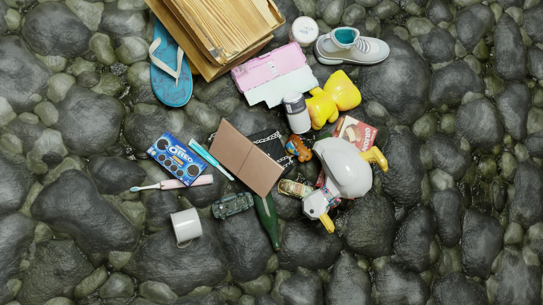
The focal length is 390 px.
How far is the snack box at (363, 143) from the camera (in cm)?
119.4
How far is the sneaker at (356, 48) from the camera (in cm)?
118.0
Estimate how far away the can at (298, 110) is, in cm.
113.1
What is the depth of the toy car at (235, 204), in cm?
110.2
